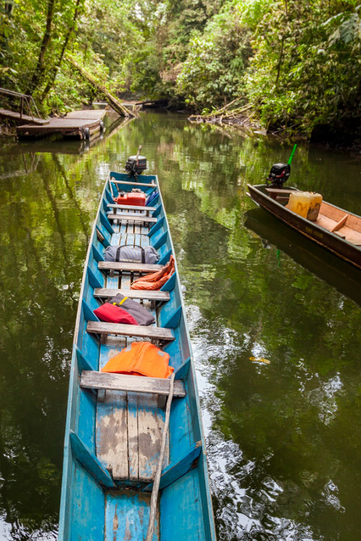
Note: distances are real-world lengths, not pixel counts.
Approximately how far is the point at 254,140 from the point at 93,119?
24.0 feet

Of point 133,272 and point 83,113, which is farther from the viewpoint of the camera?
point 83,113

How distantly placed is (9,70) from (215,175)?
370 inches

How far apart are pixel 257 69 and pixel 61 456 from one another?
978 inches

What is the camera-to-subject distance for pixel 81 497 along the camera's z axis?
8.80ft

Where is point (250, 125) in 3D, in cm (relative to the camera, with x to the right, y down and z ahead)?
(384, -803, 2908)

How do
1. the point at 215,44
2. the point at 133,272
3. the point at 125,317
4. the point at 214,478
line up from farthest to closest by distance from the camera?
the point at 215,44 → the point at 133,272 → the point at 125,317 → the point at 214,478

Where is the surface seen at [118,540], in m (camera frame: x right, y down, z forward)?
(-0.36, 1.57, 2.62)

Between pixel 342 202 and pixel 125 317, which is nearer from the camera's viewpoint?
pixel 125 317

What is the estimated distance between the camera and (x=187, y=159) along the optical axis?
1775 centimetres

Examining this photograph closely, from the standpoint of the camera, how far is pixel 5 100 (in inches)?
828

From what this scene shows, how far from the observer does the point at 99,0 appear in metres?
30.1

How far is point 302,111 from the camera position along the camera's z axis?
22.3 m

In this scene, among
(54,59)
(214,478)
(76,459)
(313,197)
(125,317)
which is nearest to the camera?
(76,459)

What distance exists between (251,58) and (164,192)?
16.4 metres

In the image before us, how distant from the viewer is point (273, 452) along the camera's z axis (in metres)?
3.95

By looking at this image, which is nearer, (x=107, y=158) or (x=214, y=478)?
(x=214, y=478)

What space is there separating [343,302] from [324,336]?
123 cm

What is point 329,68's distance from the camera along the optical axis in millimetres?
17856

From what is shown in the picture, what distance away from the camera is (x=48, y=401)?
4.27 meters

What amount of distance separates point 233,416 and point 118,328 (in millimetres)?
1366

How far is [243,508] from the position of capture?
132 inches

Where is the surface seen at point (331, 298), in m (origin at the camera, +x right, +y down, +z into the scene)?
(2.18, 0.45, 7.23)
